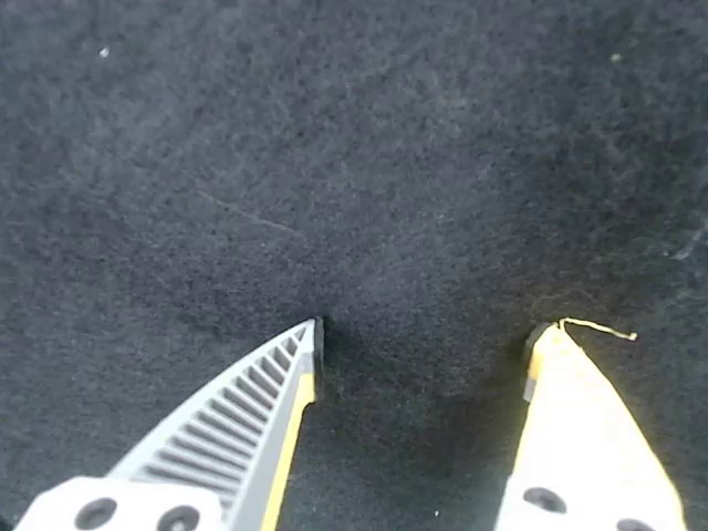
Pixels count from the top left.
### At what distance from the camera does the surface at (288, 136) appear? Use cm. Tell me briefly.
From where the picture was taken, the surface at (288, 136) is about 12.8 cm away.

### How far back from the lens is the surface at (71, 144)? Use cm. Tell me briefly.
From the viewpoint of this photo, the surface at (71, 144) is 13.8 cm away.

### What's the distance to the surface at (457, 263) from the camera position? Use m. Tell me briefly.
The distance from the camera to the surface at (457, 263) is 0.128 m.

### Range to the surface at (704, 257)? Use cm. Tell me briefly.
The surface at (704, 257) lies at roughly 11.8 cm from the camera.

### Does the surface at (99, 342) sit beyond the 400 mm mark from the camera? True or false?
False.

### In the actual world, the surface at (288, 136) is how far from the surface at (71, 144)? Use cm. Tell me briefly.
The distance from the surface at (288, 136) to the surface at (71, 144) is 6.1 cm.

